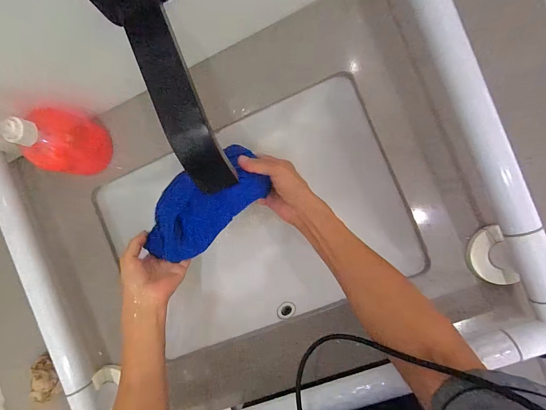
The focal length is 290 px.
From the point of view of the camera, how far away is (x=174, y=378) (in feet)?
1.417

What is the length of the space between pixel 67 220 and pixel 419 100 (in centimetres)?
55.6

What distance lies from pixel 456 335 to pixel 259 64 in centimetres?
41.7

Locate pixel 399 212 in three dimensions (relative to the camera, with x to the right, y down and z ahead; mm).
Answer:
(190, 12, 456)

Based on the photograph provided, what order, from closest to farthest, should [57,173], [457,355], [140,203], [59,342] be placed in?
[457,355]
[59,342]
[57,173]
[140,203]

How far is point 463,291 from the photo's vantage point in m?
0.397

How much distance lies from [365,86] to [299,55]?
0.110m

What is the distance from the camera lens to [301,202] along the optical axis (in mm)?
371

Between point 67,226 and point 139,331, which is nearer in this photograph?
point 139,331

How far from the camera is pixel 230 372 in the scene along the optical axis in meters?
0.437

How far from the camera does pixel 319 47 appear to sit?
17.86 inches

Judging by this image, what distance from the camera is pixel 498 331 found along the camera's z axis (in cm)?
34.5

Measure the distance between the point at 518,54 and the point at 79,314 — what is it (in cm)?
75.5

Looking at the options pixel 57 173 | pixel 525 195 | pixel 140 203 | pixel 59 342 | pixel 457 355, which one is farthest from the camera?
pixel 140 203

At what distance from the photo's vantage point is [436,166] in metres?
0.409

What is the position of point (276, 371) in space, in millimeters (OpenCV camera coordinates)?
(4, 246, 421)

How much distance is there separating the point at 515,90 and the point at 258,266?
47.4 cm

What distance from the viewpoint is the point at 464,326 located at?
379mm

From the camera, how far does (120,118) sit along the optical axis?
0.449 metres

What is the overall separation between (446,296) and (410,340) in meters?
0.161

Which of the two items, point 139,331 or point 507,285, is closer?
point 139,331

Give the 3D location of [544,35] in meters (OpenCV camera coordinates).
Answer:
(0.343, -0.214, 0.403)
